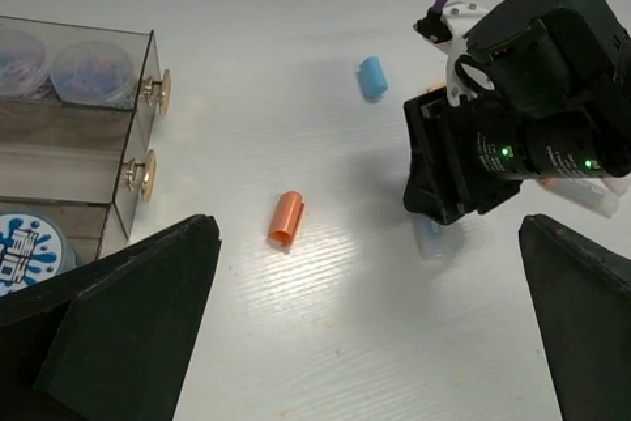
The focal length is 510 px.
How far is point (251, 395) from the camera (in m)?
0.357
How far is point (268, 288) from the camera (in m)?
0.398
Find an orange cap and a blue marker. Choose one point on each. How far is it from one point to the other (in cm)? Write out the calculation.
Orange cap: pixel (289, 207), depth: about 41.8 cm
Blue marker: pixel (371, 75), depth: about 52.1 cm
Difference across the image: about 14.2 cm
Depth difference = 52.1 - 41.8 = 10.3 cm
Straight-line distance = sqrt(difference across the image^2 + depth difference^2) = sqrt(14.2^2 + 10.3^2) = 17.5 cm
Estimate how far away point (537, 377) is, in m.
0.419
